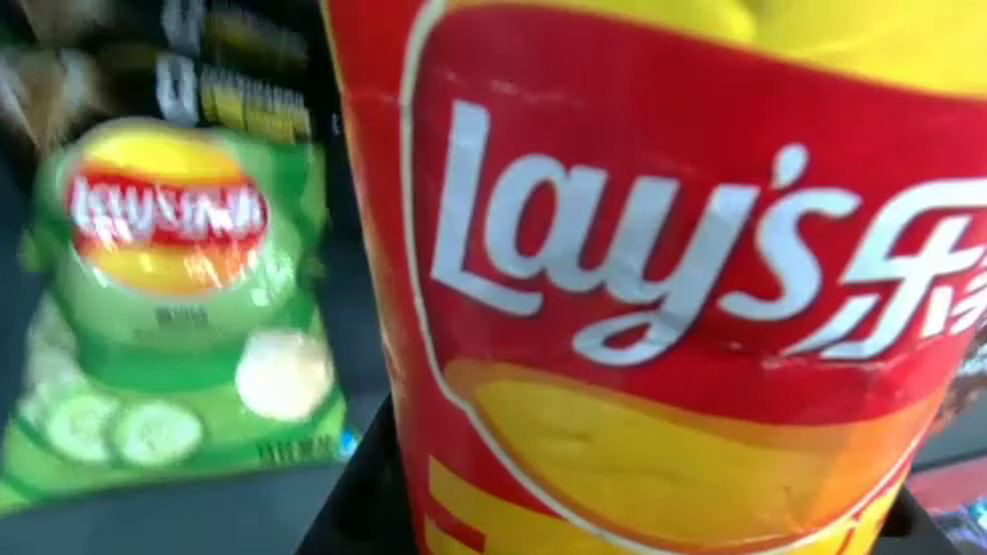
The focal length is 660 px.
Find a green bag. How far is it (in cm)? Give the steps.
Position in the image: (180, 388)
Endpoints: (130, 121), (167, 480)
Size in the image = √((167 − 130)² + (480 − 121)²) = 361 px
Actual size ≈ 15.6 cm
Depth = focal length × actual size ÷ size in the image = 660 × 15.6 ÷ 361 = 28.5 cm
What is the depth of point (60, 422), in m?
0.279
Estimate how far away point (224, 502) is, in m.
0.323
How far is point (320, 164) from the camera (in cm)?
35.0
